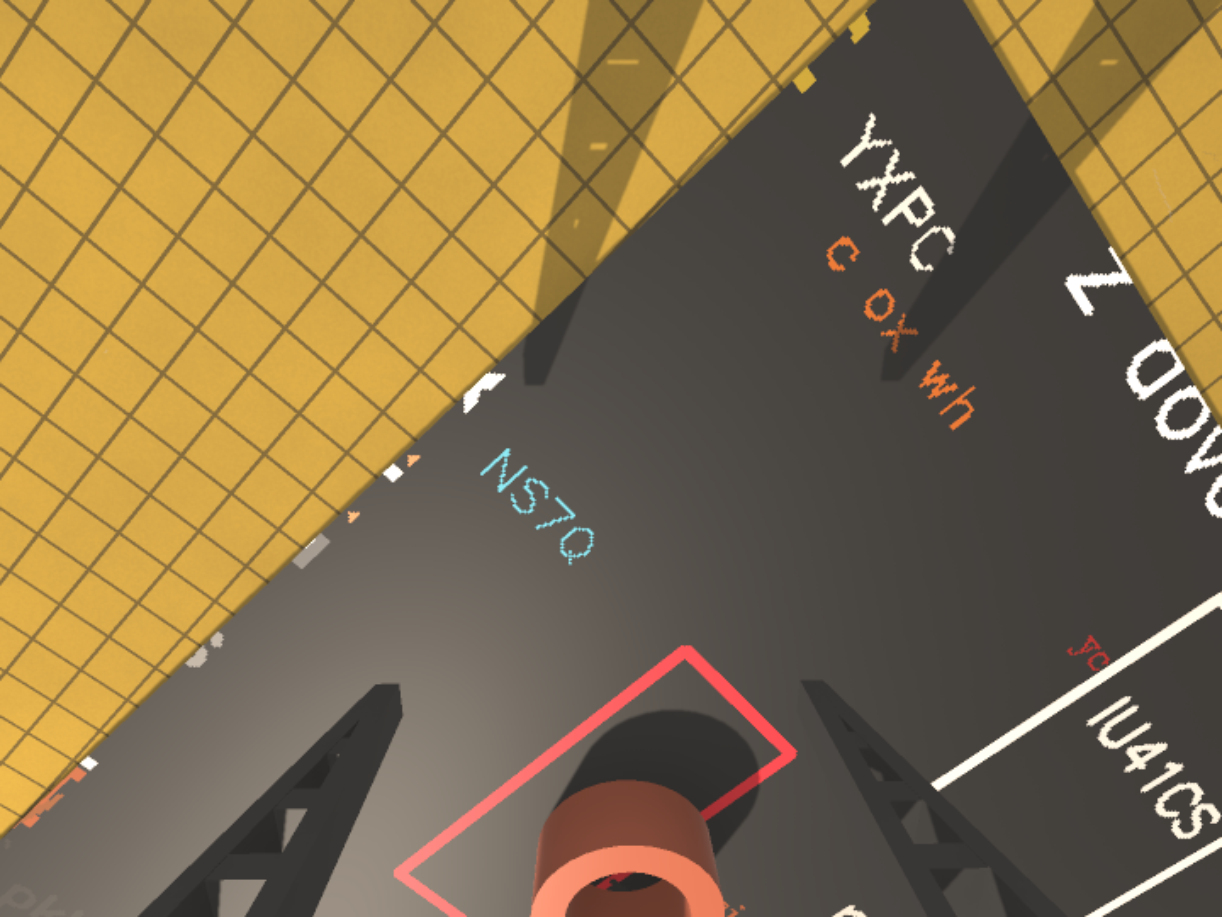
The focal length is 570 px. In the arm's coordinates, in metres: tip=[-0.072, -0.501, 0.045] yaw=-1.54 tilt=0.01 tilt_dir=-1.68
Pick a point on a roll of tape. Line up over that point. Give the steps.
Roll of tape: at (627, 843)
Going straight down, the gripper lands at: (599, 585)
Offset right in the image: about 0.006 m
Offset up in the image: about -0.058 m
Image right, in the arm's axes = (cos(yaw), sin(yaw)) = (cos(-1.54), sin(-1.54)) = (0.031, -1.000)
Image up, in the arm's axes = (-sin(yaw), cos(yaw)) = (1.000, 0.031)
Move = offset right * image right + offset up * image up = 0.006 * (0.031, -1.000) + (-0.058) * (1.000, 0.031) = (-0.058, -0.008) m
Target = tip + move = (-0.072, -0.501) + (-0.058, -0.008) = (-0.130, -0.509) m
Distance to move = sqrt((-0.058)^2 + (-0.008)^2) = 0.059 m
Lined up already (within 0.02 m)? 0.059 >= 0.02, so no
